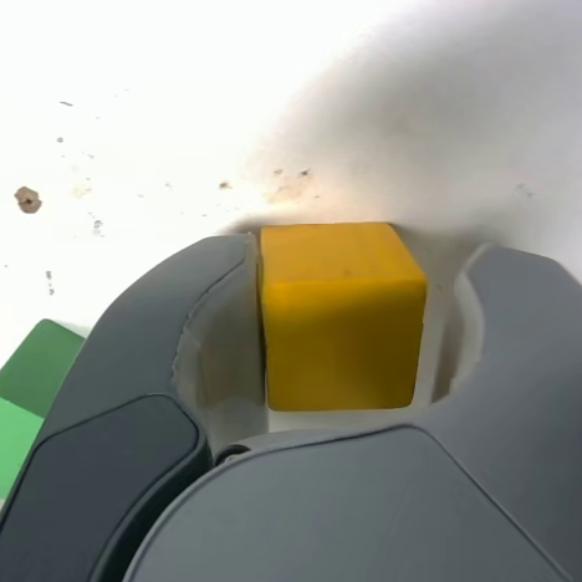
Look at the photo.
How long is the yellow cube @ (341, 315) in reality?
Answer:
approximately 2.1 inches
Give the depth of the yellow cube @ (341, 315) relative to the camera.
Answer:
approximately 4.5 inches
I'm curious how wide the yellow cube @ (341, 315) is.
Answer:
approximately 1.5 inches
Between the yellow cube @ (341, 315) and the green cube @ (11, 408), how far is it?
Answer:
approximately 3.7 inches
